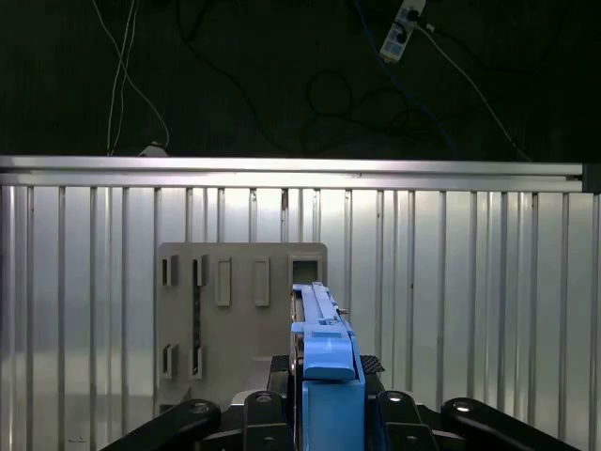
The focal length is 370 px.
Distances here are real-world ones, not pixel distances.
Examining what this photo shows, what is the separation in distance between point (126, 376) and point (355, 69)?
117.0 cm

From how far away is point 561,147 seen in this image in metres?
1.287

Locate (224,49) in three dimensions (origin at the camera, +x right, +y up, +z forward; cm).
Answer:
(-25.4, 62.3, 128.1)

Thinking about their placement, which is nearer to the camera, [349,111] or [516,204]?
[516,204]

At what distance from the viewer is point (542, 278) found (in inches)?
18.50

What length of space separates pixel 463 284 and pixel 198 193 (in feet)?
1.155

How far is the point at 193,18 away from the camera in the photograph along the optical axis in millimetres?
1280

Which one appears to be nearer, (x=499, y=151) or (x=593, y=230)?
(x=593, y=230)

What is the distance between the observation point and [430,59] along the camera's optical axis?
1276mm

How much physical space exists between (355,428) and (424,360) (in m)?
0.396

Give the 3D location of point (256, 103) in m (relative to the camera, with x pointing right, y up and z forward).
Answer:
(-0.143, 0.434, 1.284)

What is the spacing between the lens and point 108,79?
4.231ft

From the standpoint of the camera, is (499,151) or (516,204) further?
(499,151)

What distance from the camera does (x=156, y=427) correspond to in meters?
0.100

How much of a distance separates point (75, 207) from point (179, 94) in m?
0.947

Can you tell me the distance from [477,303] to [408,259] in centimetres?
10.3

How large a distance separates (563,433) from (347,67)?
3.806 ft

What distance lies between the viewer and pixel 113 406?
1.523 ft

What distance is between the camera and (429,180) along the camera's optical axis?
18.39 inches

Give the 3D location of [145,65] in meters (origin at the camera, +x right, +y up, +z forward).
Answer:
(-0.533, 0.572, 1.286)

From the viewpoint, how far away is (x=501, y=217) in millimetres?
470
